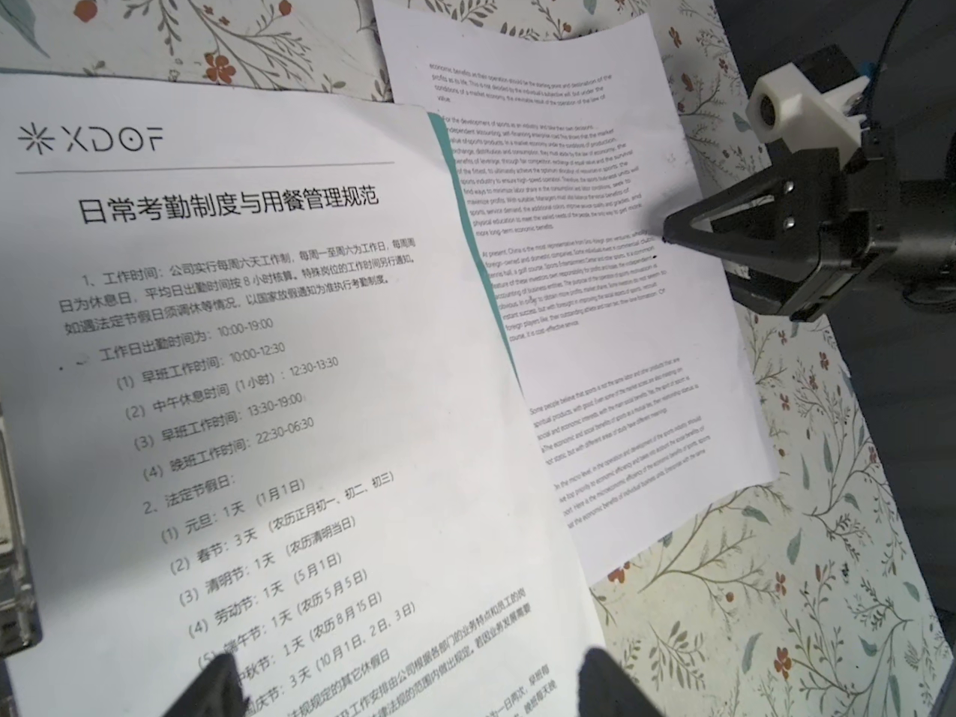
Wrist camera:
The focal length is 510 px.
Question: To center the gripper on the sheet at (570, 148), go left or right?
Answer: Right

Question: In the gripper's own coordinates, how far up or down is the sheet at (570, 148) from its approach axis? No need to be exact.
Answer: 73 millimetres up

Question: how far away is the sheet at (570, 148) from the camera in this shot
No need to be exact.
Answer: 321 millimetres

